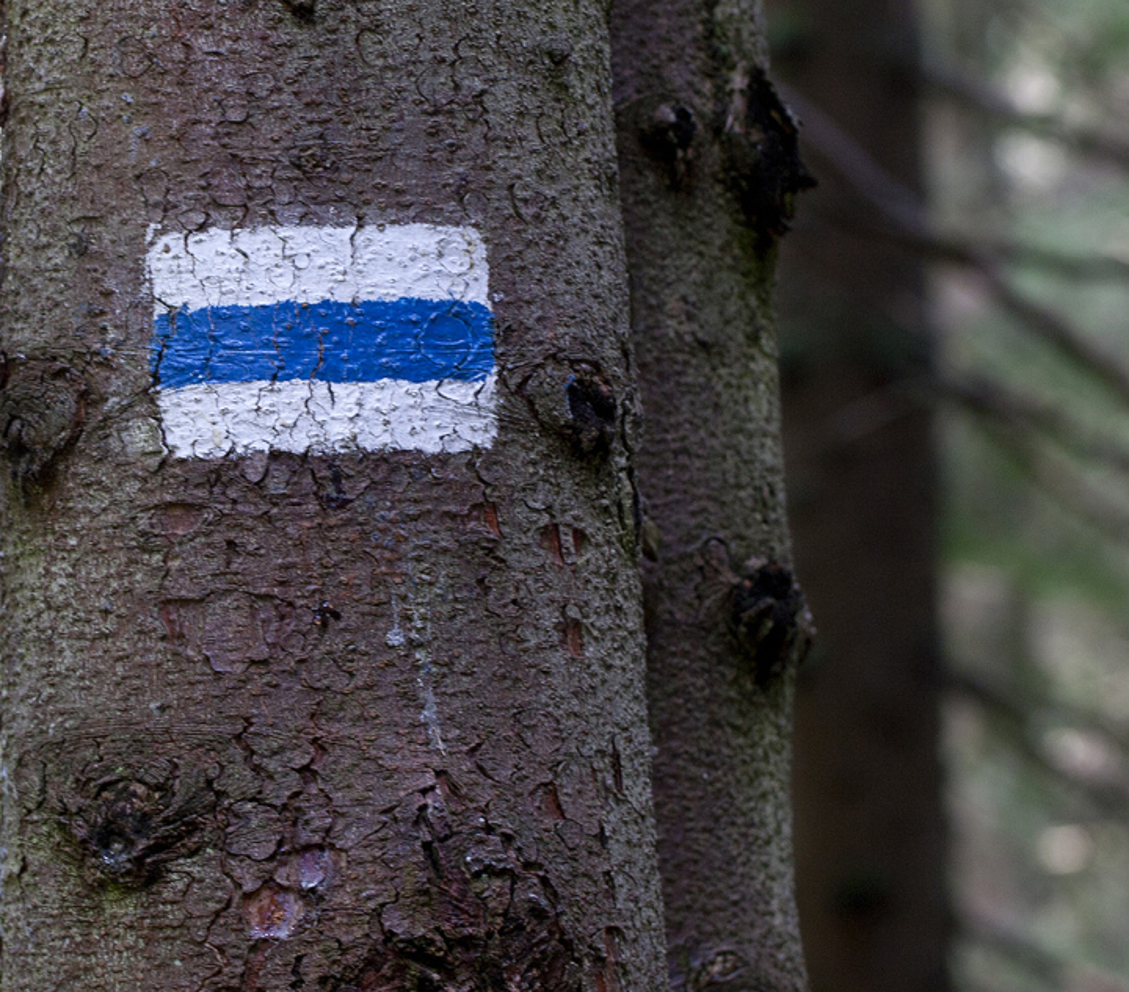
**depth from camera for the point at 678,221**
Around 103.2 cm.

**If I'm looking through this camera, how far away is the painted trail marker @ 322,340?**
Around 80.9 cm.

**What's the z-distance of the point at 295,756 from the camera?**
Around 78.3 cm.

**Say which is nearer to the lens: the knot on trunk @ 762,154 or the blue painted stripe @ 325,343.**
The blue painted stripe.

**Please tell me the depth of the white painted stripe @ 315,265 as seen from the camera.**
Around 81.3 cm.

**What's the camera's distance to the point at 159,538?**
Around 80.3 cm.

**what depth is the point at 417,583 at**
Around 80.1 cm.

